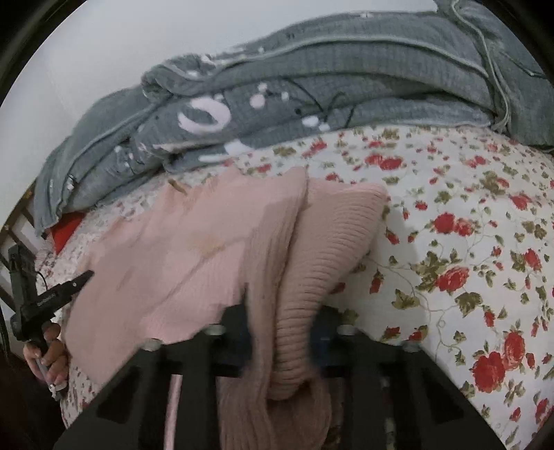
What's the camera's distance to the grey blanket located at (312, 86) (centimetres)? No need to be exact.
22 centimetres
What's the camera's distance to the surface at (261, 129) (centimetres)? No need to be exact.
28 centimetres
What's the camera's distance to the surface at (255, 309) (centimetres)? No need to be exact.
9 centimetres
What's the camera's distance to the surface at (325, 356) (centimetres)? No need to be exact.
7 centimetres
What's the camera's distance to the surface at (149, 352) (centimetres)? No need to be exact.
6 centimetres
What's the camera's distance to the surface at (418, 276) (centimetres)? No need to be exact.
10 centimetres
